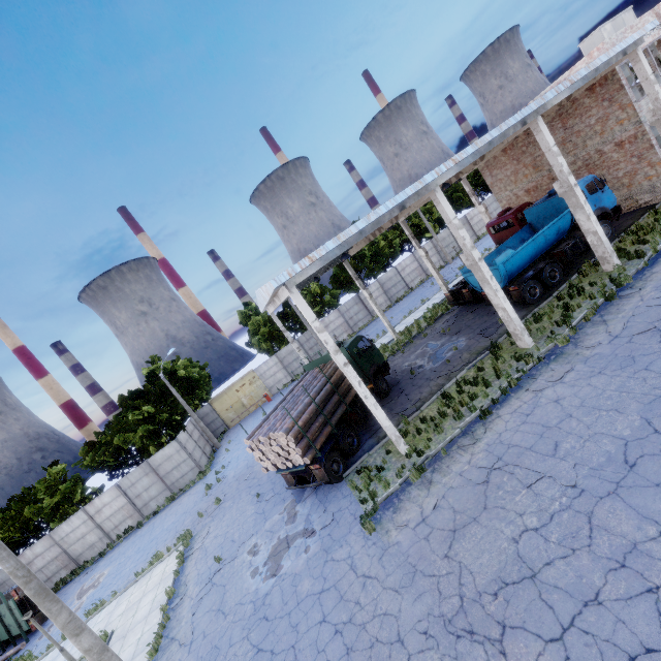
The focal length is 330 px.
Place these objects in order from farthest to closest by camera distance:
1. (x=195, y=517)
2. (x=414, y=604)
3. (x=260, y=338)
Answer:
(x=260, y=338) > (x=195, y=517) > (x=414, y=604)

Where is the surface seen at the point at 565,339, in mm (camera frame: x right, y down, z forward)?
(8970, 335, 12617)

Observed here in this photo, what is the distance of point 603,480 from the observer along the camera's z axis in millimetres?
7480

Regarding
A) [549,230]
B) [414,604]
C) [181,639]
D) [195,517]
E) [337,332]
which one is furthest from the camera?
[337,332]

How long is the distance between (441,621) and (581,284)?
15.7m

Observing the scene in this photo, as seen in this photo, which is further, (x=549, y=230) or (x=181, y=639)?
(x=549, y=230)

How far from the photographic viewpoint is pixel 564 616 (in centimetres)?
589

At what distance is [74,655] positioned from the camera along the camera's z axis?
15.0m

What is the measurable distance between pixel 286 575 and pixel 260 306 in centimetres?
1440

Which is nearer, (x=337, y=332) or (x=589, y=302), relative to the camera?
(x=589, y=302)

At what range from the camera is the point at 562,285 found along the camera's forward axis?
55.2ft

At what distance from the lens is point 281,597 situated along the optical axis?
10.4 metres

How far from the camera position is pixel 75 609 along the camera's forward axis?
63.6 ft

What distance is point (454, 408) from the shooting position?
13.2 m

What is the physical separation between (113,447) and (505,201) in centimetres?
3899

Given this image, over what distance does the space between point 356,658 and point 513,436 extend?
712cm

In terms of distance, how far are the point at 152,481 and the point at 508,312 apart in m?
28.7

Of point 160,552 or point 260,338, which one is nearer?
point 160,552

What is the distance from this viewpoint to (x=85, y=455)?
94.1ft

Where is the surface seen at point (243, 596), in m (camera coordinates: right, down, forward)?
(-3.04, 9.27, 11.52)

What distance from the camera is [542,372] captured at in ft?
39.5

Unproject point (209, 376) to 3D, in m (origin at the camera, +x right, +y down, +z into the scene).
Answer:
(-18.45, 6.99, 50.25)

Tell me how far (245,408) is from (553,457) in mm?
32448
